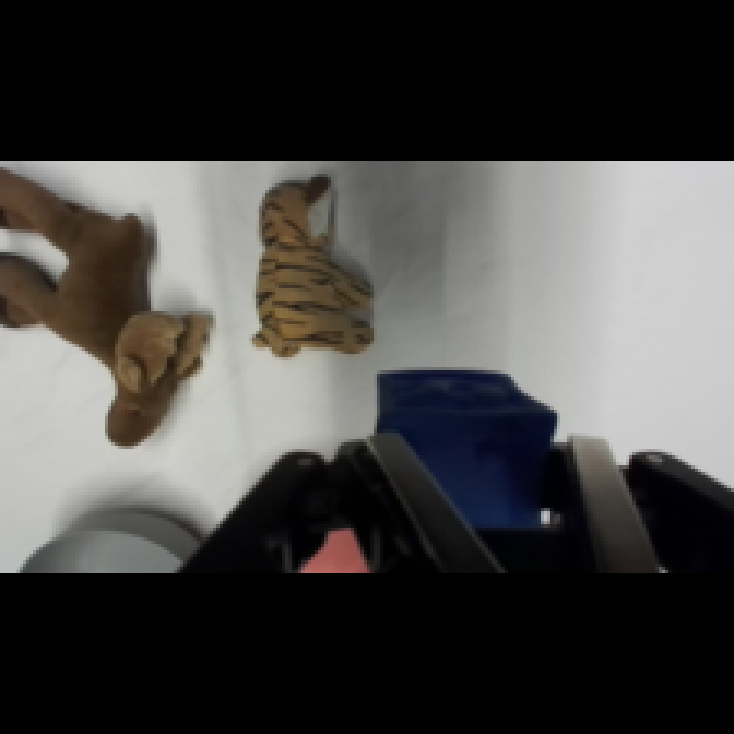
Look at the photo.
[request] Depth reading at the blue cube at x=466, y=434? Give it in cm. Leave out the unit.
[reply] 12.7
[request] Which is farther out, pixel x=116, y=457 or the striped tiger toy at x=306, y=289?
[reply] pixel x=116, y=457
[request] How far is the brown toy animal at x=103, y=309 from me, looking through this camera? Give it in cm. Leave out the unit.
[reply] 30.2
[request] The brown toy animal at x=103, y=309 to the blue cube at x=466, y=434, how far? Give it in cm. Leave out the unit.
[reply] 30.0
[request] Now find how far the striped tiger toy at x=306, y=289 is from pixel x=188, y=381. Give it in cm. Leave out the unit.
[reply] 15.9
